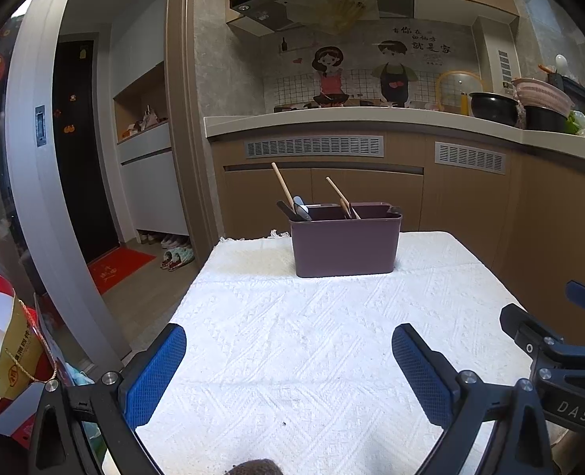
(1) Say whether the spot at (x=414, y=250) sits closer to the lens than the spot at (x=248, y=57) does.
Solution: Yes
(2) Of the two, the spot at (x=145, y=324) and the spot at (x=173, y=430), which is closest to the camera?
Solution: The spot at (x=173, y=430)
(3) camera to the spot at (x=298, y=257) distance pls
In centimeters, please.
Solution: 41.5 cm
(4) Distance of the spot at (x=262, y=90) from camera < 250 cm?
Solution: Yes
